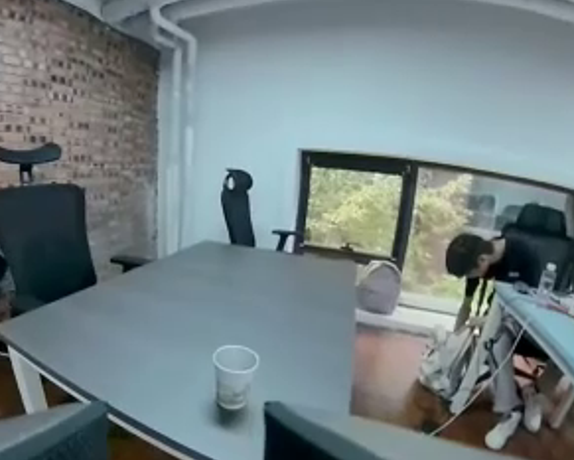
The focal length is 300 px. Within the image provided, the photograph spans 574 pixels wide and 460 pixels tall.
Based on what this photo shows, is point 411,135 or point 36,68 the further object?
point 411,135

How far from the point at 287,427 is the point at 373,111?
2.46 meters

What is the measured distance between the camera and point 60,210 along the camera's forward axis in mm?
938

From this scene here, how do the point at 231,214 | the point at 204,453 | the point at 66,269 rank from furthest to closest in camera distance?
1. the point at 231,214
2. the point at 66,269
3. the point at 204,453

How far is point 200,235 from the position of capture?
2.66 meters

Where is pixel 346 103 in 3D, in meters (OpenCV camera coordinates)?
(0.470, -0.938, 2.286)

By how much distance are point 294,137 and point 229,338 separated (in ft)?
6.67

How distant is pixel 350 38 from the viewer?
7.213 feet

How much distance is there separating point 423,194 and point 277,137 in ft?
3.90

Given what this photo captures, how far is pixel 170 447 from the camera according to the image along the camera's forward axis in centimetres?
33.1

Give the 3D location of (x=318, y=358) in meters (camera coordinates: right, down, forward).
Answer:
(0.073, 0.256, 0.593)

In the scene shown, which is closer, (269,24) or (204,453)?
(204,453)

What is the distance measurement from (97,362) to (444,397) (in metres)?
1.82

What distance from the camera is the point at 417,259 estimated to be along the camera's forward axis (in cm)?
241.9

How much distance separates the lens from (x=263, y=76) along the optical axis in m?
2.36

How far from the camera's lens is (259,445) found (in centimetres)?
35.1

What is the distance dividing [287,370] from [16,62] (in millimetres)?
2000

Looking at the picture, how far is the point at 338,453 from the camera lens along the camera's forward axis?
5.8 cm

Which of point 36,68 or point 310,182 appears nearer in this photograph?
point 36,68

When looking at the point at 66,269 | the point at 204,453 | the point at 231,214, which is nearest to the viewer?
the point at 204,453

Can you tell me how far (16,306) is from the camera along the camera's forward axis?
27.69 inches

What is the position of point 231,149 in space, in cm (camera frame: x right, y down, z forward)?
(-44.3, -69.4, 250.8)

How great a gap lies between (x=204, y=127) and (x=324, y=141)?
1.02m
